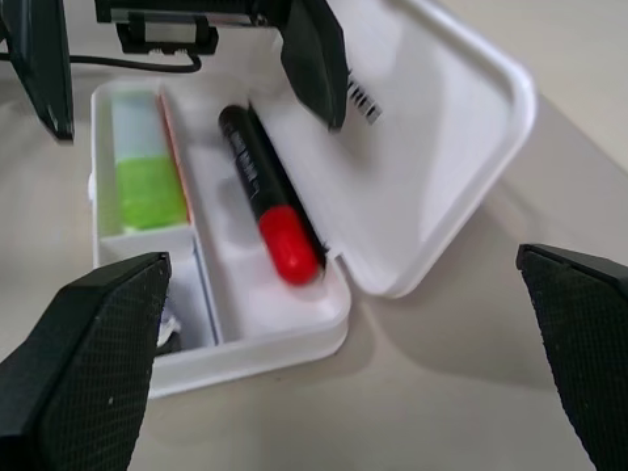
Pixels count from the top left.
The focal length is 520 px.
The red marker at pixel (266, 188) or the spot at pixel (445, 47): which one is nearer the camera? the spot at pixel (445, 47)
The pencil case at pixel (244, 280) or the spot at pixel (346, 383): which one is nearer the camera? the spot at pixel (346, 383)
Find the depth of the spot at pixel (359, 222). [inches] 8.3 inches
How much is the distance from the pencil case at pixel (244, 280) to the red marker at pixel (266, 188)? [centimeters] 4.4 centimeters
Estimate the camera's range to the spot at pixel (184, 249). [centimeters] 21.7 centimeters
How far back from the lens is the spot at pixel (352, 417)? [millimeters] 178 millimeters
